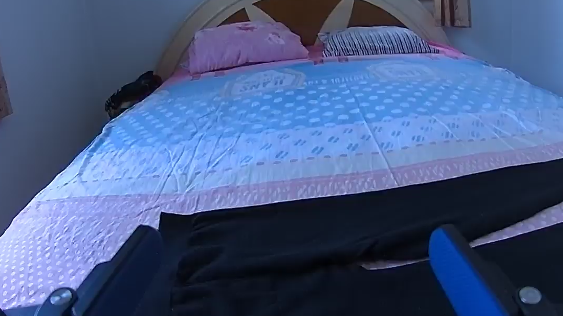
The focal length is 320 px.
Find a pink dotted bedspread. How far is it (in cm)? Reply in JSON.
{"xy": [159, 155], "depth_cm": 70.9}
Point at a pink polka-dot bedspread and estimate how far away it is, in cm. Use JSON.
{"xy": [66, 231], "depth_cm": 44.6}
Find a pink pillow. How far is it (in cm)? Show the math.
Pixel: (234, 44)
Opposite edges: (188, 52), (298, 36)
Size in pixels = √((298 - 188)² + (52 - 36)²) = 111 px
Physical size ≈ 57.2 cm
Depth = focal length × physical size / size in pixels = 320 × 57.2 / 111 = 164.9 cm
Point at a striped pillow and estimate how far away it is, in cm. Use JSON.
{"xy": [354, 40], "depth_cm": 165.2}
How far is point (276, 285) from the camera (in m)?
0.331
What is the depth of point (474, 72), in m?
1.155
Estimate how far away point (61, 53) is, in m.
1.489
